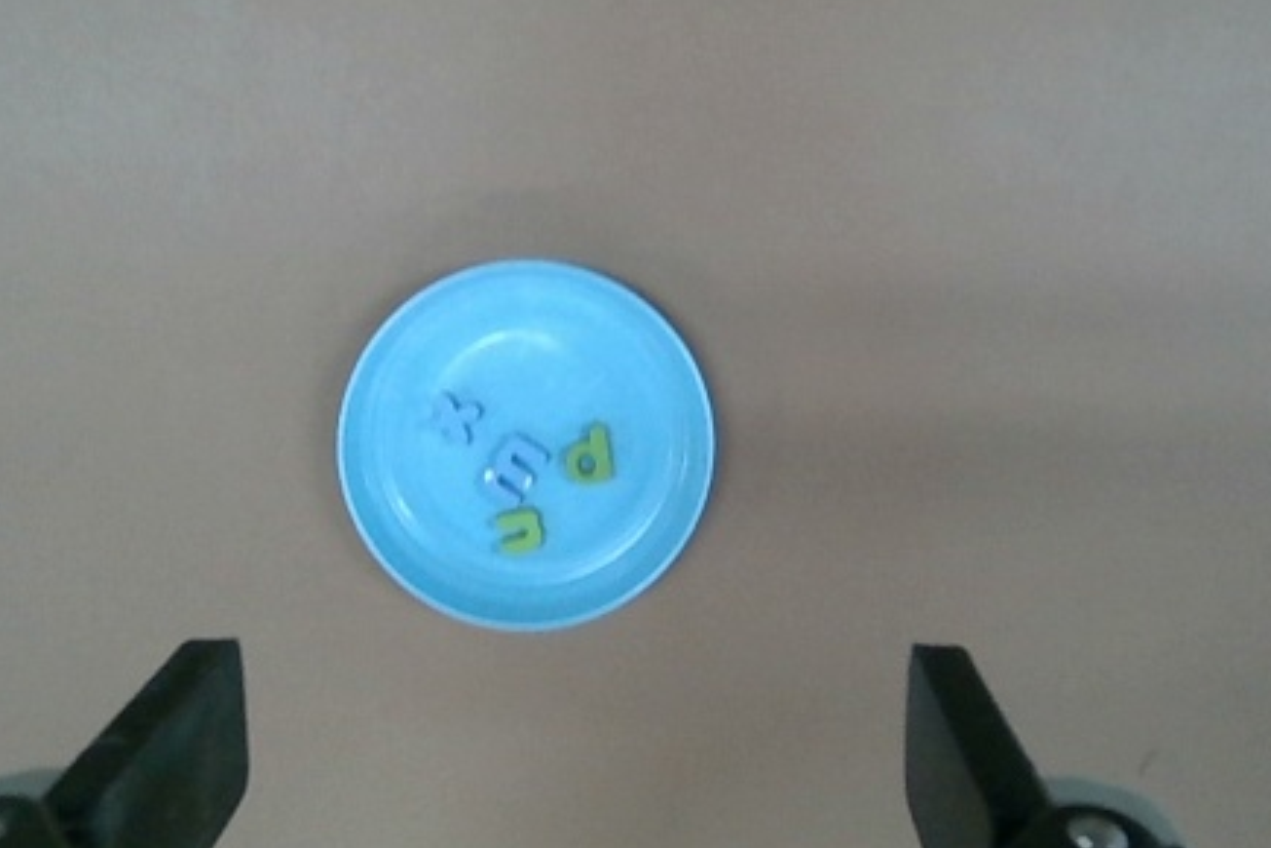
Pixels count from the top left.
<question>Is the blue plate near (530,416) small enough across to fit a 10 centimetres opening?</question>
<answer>No.</answer>
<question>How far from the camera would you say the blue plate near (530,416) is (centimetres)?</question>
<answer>The estimated depth of the blue plate near (530,416) from the camera is 62.3 centimetres.</answer>
